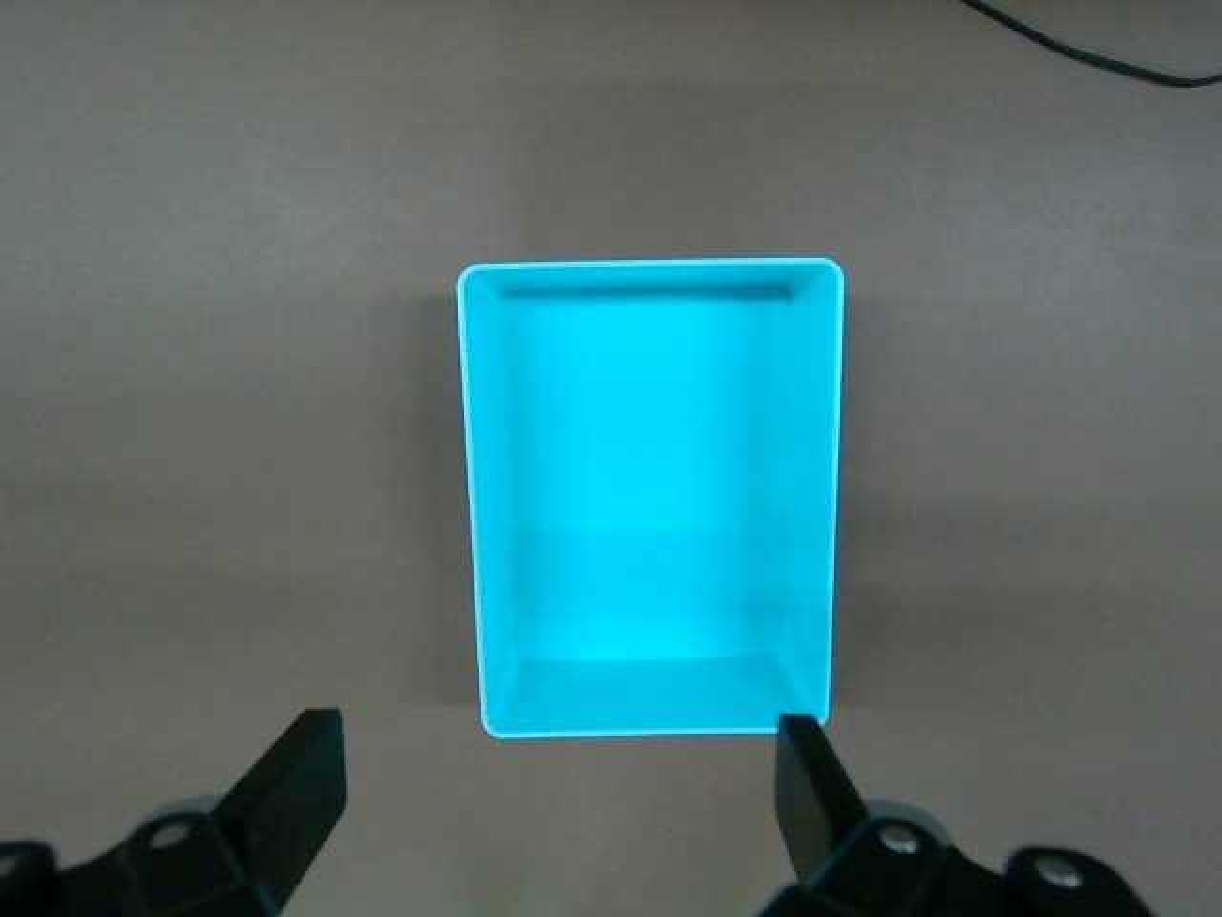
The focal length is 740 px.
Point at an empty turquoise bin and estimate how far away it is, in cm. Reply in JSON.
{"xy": [650, 497], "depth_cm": 57.5}
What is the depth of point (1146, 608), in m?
0.593
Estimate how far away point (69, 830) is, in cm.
62.5
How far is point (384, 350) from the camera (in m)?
0.562
